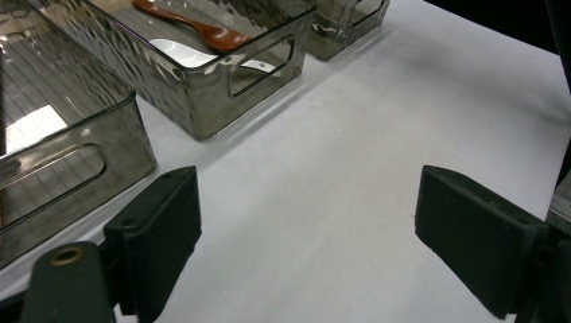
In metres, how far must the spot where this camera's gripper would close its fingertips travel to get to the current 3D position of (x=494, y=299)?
0.06

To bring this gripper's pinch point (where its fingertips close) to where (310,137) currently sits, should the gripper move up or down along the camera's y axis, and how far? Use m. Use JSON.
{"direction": "up", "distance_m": 0.029}

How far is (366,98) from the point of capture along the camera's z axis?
320 millimetres

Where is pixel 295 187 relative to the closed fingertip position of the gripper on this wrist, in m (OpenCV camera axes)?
(-0.001, 0.015, 0.129)

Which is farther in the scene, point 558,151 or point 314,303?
point 558,151

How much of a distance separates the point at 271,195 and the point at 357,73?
0.20 meters

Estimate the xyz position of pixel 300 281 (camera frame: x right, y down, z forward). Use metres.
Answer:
(0.011, 0.082, 0.197)

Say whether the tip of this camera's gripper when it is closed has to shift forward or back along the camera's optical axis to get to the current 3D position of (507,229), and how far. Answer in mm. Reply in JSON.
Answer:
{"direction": "back", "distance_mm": 48}

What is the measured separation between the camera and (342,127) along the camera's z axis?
0.951 ft

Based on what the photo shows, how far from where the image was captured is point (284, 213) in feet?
0.74

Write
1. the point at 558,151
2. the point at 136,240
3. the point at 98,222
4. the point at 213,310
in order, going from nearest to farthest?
the point at 136,240 → the point at 213,310 → the point at 98,222 → the point at 558,151

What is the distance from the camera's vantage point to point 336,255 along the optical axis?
21.1 centimetres

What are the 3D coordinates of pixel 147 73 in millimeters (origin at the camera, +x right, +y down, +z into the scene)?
(-113, -73, 241)

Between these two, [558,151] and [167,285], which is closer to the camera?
[167,285]

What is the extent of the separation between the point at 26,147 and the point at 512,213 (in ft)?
0.65

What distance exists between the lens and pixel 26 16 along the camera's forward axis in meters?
0.30

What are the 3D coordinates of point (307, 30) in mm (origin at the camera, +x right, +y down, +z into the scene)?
(23, -126, 281)

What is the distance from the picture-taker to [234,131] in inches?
10.62

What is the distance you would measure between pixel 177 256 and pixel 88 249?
0.88 inches

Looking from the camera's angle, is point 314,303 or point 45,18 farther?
point 45,18

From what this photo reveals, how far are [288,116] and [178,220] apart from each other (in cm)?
22.0

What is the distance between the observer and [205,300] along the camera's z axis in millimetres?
183

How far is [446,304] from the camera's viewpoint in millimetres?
198

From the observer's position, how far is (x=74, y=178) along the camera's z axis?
22.0cm

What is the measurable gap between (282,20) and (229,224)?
217 mm

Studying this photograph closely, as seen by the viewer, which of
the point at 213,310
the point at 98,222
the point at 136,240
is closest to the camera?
the point at 136,240

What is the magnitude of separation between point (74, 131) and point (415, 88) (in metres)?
0.33
